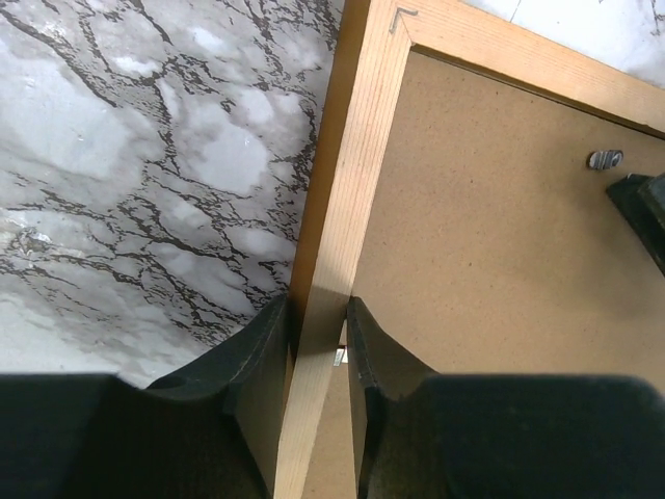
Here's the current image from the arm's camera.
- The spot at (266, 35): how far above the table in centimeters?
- ~0 cm
